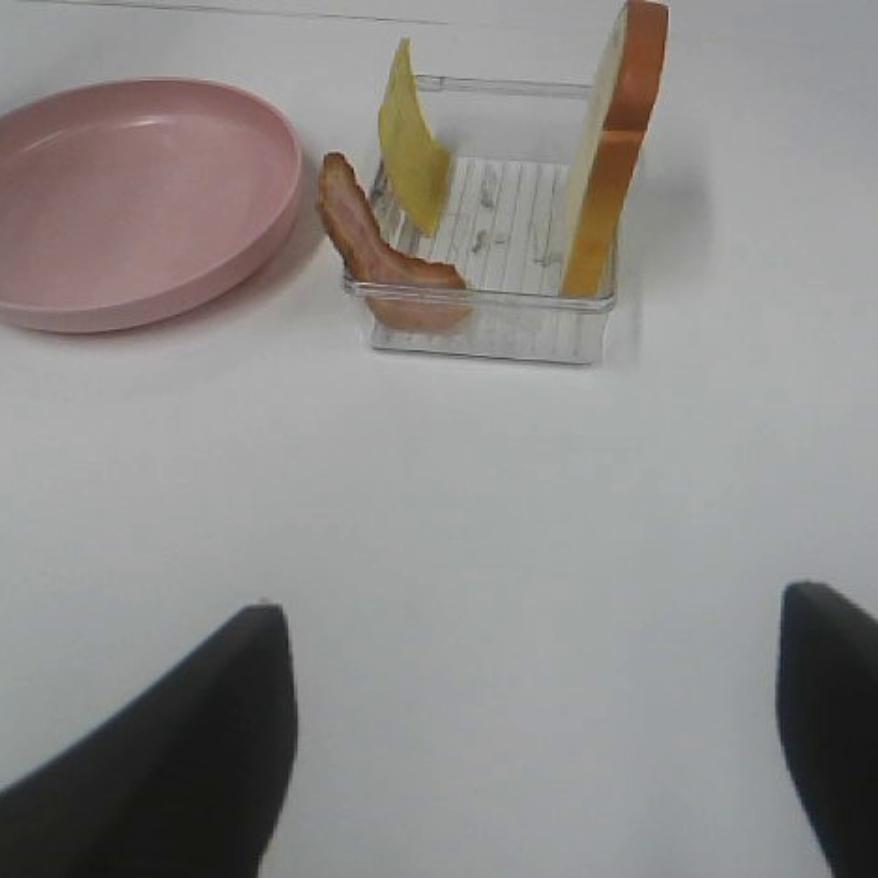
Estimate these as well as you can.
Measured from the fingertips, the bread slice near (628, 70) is 35 centimeters away.
